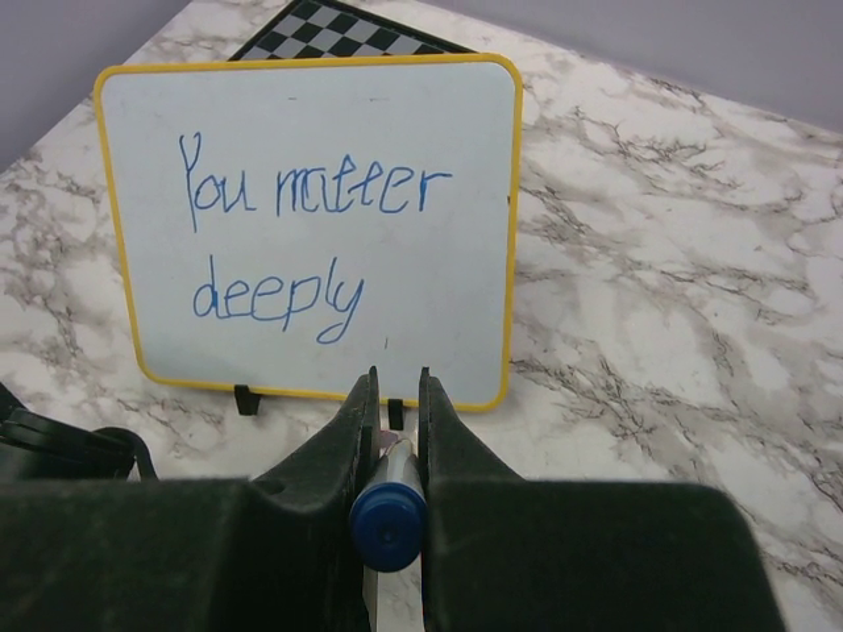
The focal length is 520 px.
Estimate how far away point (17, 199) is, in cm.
68.8
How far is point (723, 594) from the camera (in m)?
0.034
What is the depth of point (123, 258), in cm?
46.2
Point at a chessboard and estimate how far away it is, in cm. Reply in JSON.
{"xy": [349, 29], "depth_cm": 69.1}
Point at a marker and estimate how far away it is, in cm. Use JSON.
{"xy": [385, 526], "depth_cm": 6.9}
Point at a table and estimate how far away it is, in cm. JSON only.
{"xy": [659, 263], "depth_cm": 50.0}
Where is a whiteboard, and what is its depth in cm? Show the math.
Location: (448, 198)
Opposite edges: (308, 59), (308, 396)
Size in pixels = 396 - 59 = 337 px
Actual size: about 27.9 cm
Depth = focal length * actual size / size in pixels = 520 * 27.9 / 337 = 43.1 cm
